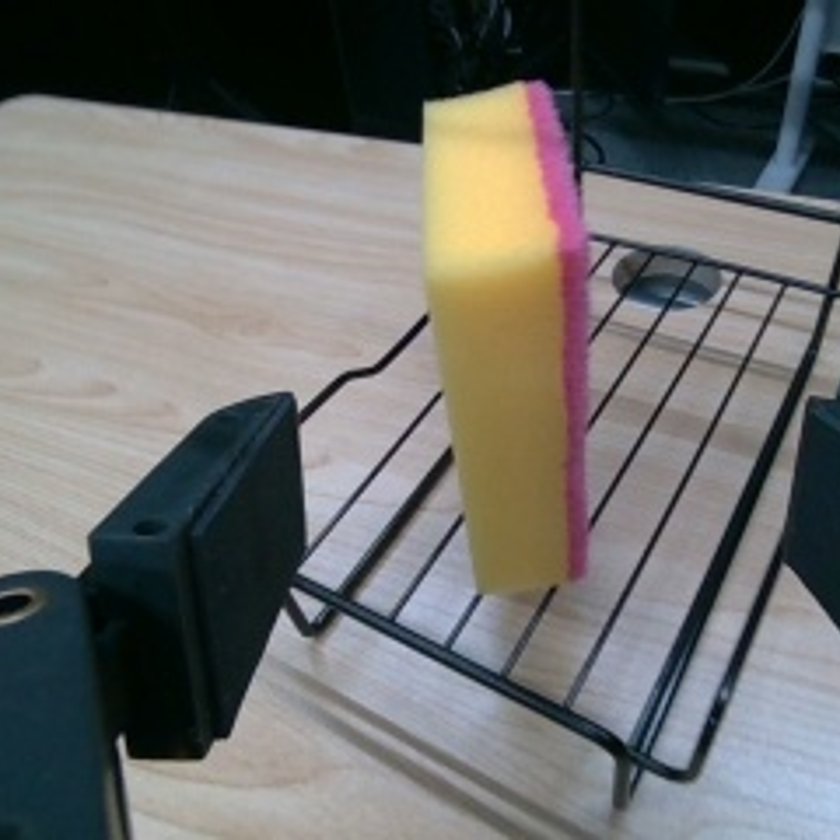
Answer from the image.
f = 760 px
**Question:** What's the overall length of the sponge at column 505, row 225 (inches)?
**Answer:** close to 4.9 inches

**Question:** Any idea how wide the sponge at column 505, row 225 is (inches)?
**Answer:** It measures about 1.1 inches.

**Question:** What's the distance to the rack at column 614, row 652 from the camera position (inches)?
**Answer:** Looks like 9.1 inches.

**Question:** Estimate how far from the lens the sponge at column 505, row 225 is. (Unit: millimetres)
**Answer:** That's 138 millimetres.

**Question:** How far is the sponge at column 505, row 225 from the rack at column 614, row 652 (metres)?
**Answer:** Looks like 0.145 metres.

